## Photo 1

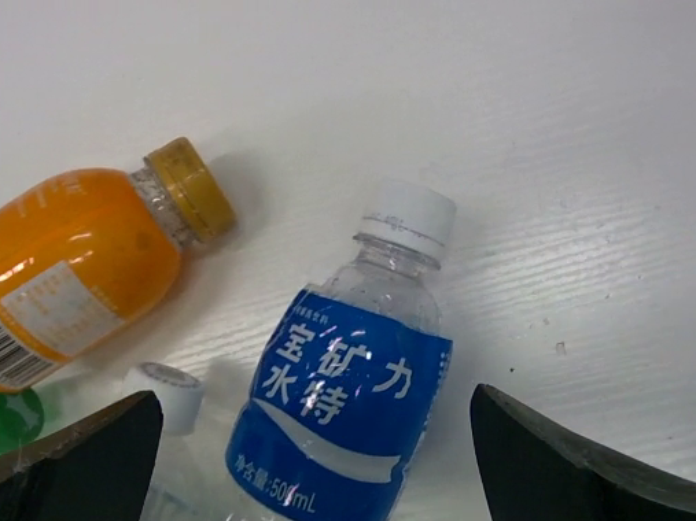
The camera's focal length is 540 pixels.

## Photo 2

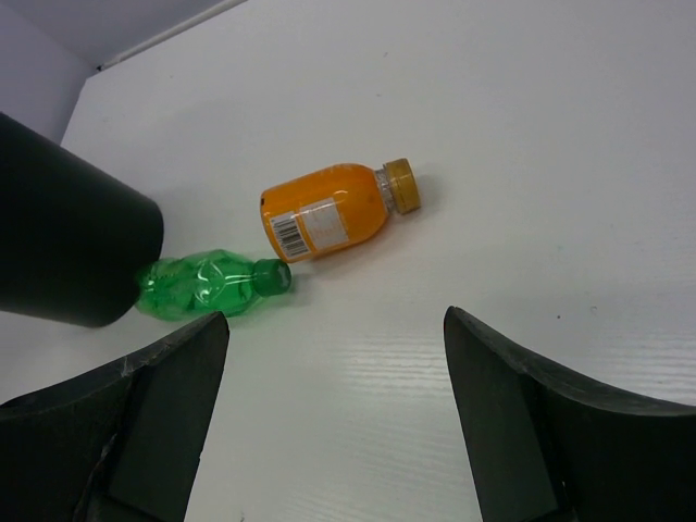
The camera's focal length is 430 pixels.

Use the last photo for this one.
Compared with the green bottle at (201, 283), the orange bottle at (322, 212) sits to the right in the photo.
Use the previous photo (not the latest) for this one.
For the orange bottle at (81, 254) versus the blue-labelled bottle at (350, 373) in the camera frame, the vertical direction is up.
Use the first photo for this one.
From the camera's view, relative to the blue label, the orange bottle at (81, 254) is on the left.
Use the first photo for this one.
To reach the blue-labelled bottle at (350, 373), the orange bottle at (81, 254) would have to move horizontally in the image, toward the right.
